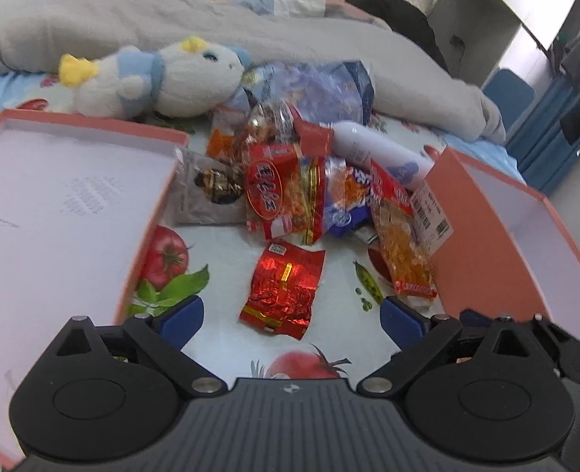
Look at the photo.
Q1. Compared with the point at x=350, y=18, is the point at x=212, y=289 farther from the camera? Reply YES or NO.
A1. NO

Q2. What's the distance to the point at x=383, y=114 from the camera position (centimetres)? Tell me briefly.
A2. The depth is 59.6 centimeters.

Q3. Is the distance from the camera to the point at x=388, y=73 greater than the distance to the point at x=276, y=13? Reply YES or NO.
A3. NO

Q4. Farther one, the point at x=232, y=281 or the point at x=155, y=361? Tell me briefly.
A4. That's the point at x=232, y=281.

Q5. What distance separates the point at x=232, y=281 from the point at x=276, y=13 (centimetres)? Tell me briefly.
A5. I get 87.3 centimeters.

